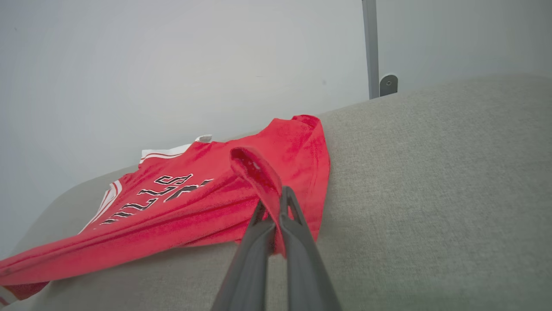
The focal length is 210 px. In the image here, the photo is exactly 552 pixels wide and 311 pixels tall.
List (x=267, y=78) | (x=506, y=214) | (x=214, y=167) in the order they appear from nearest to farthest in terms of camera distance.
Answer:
(x=506, y=214), (x=214, y=167), (x=267, y=78)

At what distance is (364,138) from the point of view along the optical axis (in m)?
0.28

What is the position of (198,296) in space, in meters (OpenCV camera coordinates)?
(-0.074, 0.137, 0.203)

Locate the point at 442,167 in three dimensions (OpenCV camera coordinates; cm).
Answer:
(17.0, 1.3, 21.3)

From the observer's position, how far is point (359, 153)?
0.26 meters

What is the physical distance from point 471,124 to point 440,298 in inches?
7.89

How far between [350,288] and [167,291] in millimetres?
182

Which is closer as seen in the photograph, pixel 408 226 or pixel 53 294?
pixel 408 226

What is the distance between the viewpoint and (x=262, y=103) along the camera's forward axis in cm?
57.3

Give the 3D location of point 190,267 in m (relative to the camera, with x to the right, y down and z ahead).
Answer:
(-0.091, 0.121, 0.227)

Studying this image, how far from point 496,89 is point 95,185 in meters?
0.79

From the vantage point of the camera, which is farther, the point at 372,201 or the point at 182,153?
the point at 182,153

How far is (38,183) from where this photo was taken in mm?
825

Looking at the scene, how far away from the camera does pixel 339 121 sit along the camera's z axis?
13.01 inches

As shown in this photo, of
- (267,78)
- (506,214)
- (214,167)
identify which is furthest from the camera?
(267,78)

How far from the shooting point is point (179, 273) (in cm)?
22.6

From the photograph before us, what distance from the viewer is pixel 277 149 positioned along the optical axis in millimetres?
287

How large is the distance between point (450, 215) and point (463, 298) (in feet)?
0.21

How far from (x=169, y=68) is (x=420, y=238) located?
58.5 cm

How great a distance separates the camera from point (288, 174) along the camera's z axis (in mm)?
236

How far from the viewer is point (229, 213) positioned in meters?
0.20

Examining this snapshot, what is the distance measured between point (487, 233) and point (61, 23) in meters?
0.78

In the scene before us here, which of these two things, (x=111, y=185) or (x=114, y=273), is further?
(x=111, y=185)
